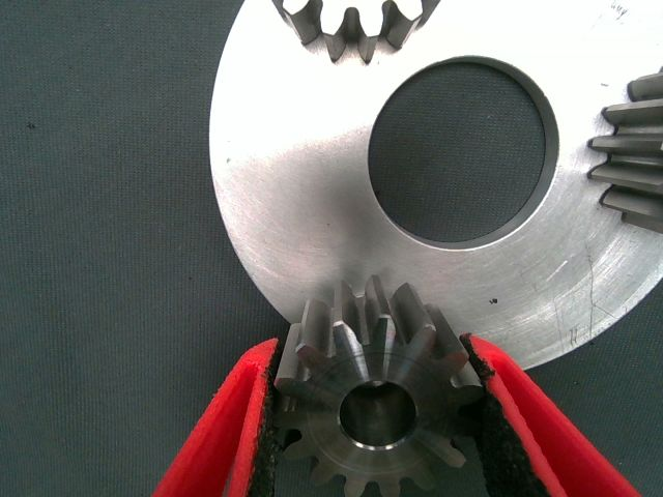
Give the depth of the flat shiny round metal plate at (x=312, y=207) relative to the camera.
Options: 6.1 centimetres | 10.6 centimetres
10.6 centimetres
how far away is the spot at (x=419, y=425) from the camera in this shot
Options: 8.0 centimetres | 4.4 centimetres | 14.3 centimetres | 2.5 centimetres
8.0 centimetres
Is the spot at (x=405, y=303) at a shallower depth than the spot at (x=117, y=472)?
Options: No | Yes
Yes
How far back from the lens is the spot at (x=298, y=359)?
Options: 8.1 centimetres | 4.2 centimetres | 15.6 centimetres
8.1 centimetres
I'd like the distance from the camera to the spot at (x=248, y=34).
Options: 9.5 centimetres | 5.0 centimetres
9.5 centimetres
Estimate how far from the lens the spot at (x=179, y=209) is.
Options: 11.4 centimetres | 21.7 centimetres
11.4 centimetres
